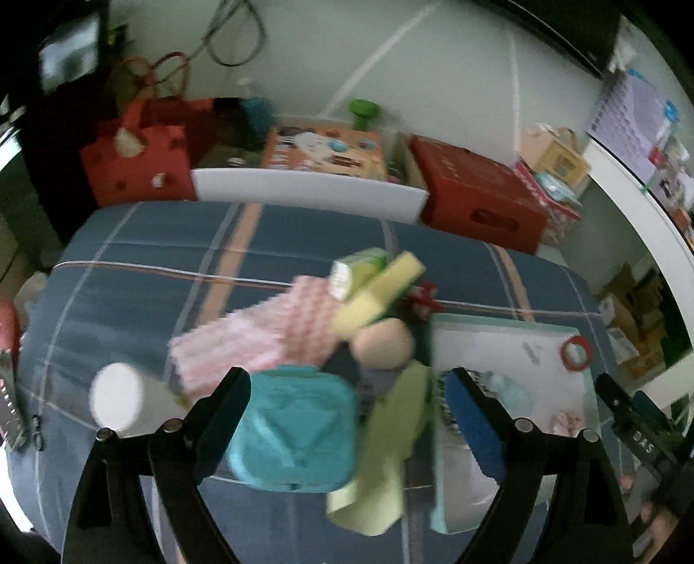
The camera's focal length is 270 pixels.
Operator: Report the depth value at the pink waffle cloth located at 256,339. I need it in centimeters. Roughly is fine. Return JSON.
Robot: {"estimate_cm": 25}
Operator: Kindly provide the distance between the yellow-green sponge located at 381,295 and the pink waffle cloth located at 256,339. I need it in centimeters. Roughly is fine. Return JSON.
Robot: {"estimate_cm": 13}
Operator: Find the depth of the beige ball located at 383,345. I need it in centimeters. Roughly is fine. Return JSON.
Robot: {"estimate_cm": 21}
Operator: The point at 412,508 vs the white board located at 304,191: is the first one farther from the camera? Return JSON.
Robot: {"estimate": false}
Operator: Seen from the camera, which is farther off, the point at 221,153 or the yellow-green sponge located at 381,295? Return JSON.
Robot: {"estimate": "point at 221,153"}
